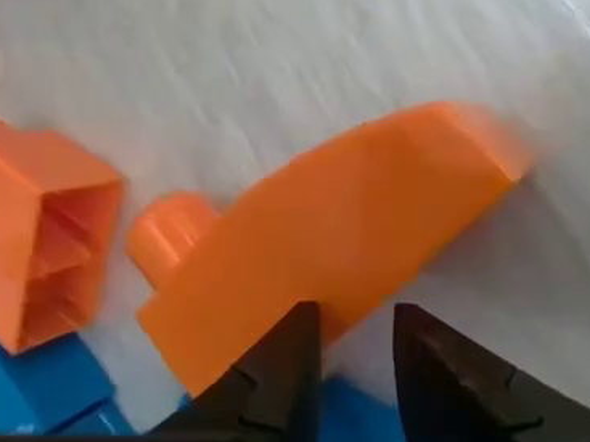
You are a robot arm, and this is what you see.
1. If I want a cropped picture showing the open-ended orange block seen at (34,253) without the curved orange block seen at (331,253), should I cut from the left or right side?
Right
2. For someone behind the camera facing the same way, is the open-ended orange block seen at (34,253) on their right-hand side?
No
